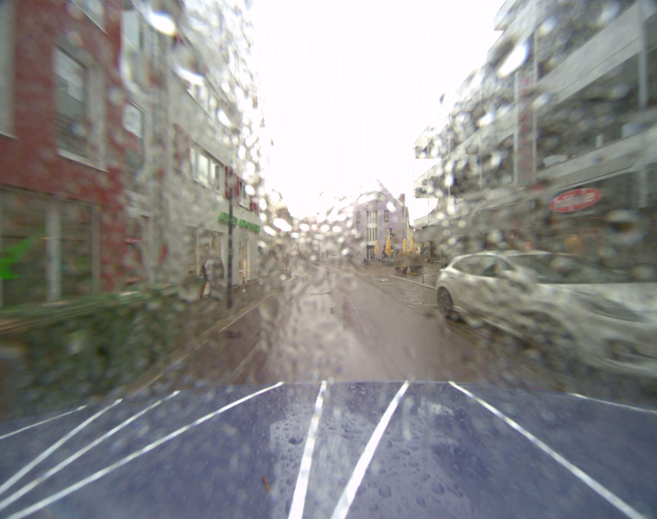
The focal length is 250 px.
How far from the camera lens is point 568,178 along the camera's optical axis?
7773 millimetres

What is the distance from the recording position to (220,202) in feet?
31.3

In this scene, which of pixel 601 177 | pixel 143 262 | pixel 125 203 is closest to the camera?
pixel 125 203

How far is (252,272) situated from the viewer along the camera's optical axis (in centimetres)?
1317

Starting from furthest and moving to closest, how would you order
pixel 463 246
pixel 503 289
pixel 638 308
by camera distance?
pixel 463 246
pixel 503 289
pixel 638 308

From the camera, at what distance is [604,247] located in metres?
8.87

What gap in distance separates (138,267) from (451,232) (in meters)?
15.0

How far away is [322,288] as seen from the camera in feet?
40.5

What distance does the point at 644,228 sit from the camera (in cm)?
825

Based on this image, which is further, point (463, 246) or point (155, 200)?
point (463, 246)

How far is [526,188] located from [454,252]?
794 cm

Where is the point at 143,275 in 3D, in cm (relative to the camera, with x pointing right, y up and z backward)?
(-470, -41, -620)

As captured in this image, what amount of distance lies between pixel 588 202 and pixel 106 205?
1186 centimetres

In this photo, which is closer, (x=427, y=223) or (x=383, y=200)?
(x=427, y=223)

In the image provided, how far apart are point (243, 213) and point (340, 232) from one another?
4931 cm

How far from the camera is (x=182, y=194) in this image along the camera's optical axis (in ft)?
23.5

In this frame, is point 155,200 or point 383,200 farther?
point 383,200

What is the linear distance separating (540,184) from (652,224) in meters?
3.28

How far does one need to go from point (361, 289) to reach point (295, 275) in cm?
1039

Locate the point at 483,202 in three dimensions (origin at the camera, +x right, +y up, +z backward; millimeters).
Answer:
(7990, 2955, -12788)

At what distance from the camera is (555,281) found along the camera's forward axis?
14.8ft

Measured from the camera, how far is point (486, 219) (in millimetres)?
11480

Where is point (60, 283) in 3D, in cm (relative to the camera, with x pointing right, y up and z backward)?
(-467, -42, -423)
